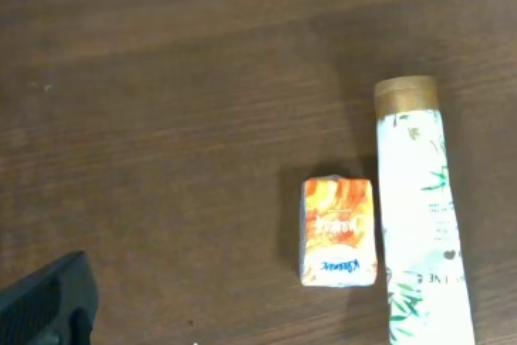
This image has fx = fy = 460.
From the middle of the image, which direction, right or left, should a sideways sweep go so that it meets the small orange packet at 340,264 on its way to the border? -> Right
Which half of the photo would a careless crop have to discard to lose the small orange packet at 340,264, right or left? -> Right
